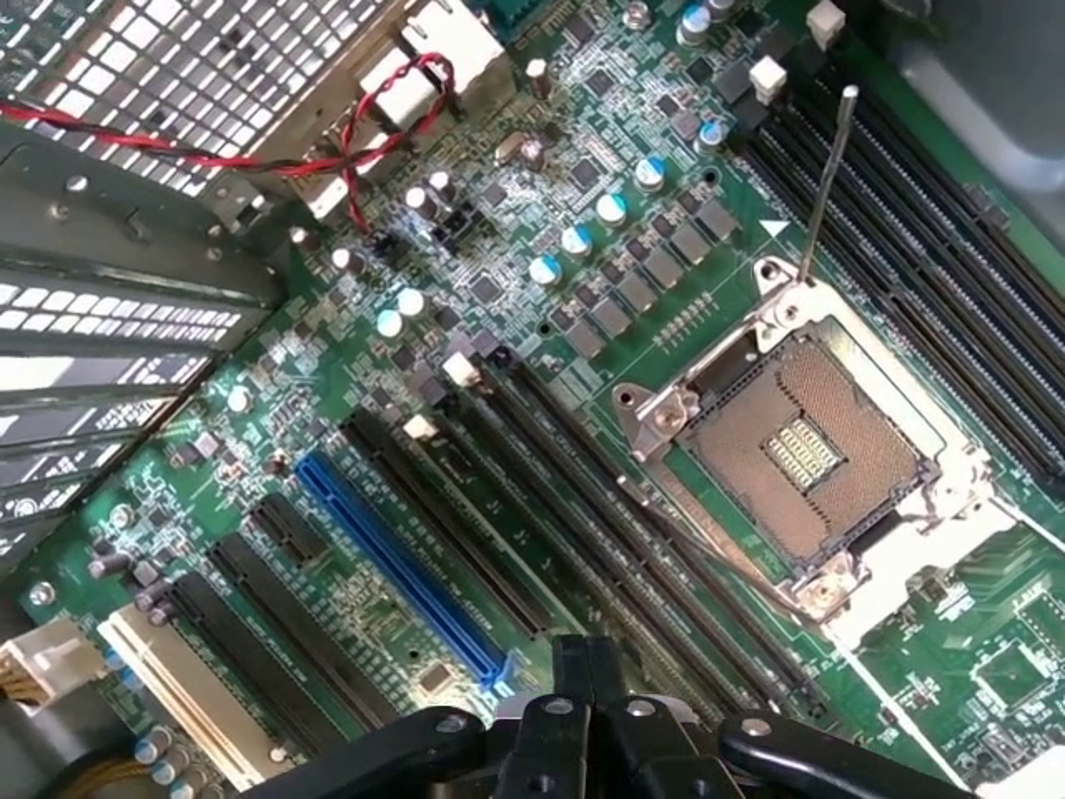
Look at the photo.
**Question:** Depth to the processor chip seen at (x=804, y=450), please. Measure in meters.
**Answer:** 0.197

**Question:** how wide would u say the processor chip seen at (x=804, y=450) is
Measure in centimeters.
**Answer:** 5.9

